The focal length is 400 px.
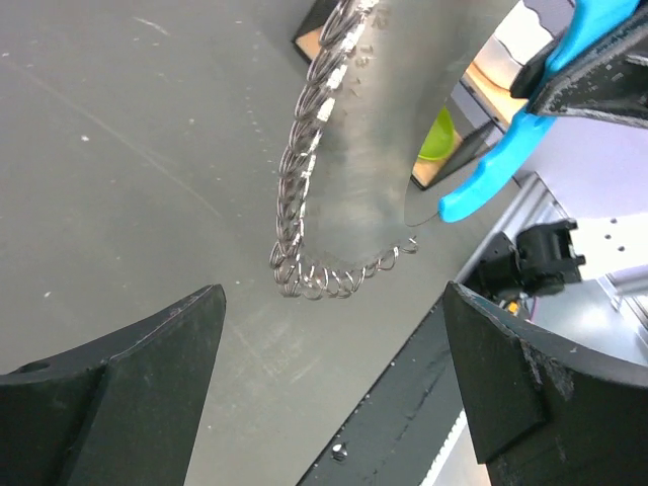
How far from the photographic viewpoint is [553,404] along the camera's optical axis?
7.3cm

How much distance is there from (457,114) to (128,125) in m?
0.541

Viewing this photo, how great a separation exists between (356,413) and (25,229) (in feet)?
1.225

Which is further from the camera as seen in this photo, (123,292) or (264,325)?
(264,325)

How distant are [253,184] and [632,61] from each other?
0.386 metres

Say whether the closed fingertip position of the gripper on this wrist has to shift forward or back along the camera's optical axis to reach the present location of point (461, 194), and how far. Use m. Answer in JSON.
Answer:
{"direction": "forward", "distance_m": 0.030}

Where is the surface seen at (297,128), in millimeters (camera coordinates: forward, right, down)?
(113, -9, -33)

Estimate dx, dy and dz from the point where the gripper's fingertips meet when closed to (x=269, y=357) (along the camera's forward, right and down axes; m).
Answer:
(0.265, -0.063, 0.101)

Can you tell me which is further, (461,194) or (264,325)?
(264,325)

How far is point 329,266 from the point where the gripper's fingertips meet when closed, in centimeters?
1.5

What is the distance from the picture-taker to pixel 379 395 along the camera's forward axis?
460 mm

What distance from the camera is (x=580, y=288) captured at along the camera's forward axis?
0.737 meters

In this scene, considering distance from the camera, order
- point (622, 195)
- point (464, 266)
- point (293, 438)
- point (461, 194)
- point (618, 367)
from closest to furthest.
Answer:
point (618, 367) < point (461, 194) < point (293, 438) < point (464, 266) < point (622, 195)

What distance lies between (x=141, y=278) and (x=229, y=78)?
0.925 ft

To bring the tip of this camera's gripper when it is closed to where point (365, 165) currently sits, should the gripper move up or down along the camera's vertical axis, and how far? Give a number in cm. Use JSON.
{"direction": "up", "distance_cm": 4.6}

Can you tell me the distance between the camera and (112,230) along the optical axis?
1.247ft

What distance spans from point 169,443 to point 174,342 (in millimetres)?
25

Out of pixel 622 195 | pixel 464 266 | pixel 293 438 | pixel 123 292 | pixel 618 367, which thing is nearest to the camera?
pixel 618 367

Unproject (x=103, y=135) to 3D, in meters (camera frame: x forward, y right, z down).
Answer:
(0.405, -0.233, -0.112)

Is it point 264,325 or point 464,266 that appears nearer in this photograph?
point 264,325

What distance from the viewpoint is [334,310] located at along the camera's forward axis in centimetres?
47.1

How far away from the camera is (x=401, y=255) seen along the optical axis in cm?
54.9

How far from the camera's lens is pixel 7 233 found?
33.8 cm

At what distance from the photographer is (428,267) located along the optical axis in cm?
56.7

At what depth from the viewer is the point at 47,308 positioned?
33.5 centimetres

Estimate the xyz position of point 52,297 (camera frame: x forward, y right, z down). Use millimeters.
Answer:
(339, -240, 46)

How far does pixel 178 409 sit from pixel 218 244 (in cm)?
33.4
